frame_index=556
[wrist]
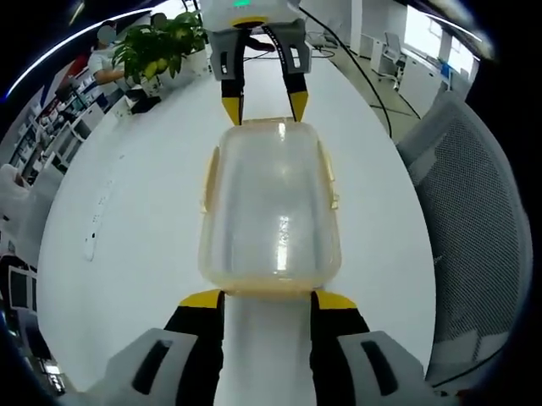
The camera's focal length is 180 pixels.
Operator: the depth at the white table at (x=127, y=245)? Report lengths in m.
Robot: 0.213
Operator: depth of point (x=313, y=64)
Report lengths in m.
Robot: 0.460
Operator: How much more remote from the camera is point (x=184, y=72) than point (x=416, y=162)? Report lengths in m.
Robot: 0.193
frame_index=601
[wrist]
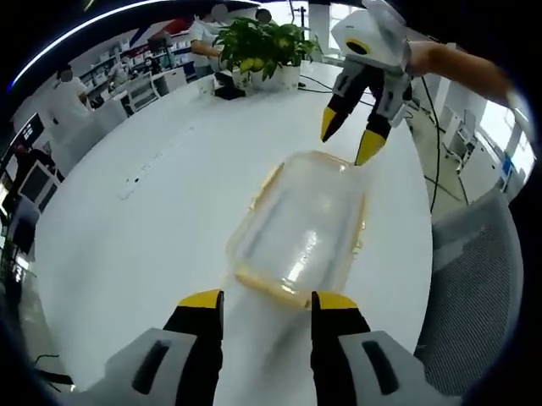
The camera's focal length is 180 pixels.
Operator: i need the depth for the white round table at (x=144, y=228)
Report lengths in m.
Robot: 0.243
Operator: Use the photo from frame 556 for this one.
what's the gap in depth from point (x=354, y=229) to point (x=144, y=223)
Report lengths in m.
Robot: 0.030
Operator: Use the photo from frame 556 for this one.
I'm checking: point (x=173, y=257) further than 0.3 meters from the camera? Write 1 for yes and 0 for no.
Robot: 0
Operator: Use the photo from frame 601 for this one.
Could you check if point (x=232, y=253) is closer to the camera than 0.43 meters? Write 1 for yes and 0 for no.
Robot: 1
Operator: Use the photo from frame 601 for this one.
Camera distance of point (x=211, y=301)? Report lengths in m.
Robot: 0.093
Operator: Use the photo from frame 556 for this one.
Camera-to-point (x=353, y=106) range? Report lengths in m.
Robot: 0.316
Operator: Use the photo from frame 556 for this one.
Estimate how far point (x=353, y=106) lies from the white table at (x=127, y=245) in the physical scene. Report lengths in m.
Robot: 0.505
